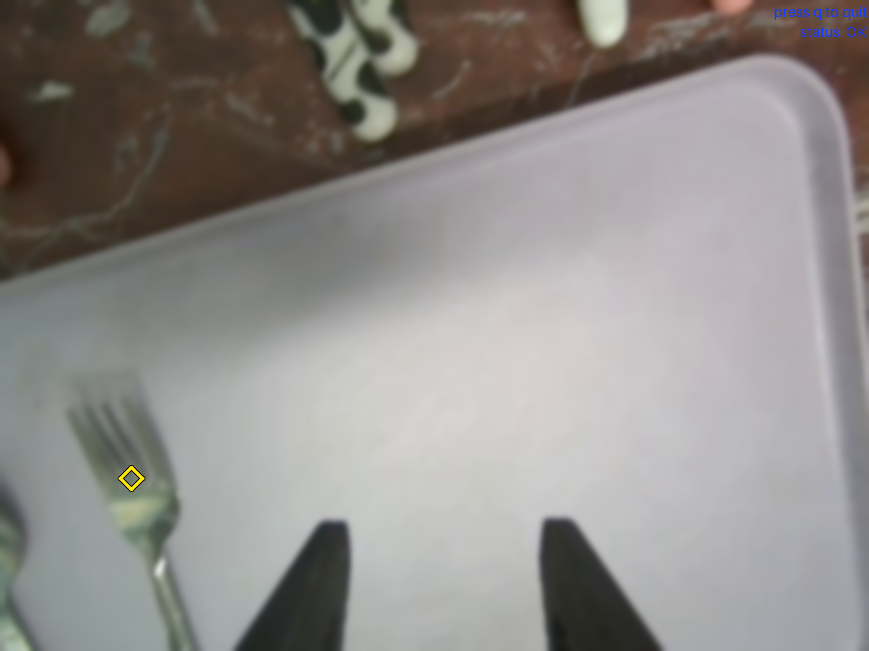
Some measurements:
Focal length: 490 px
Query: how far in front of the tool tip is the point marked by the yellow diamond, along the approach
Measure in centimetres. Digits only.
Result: 5.6
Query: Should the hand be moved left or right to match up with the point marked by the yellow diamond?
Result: left
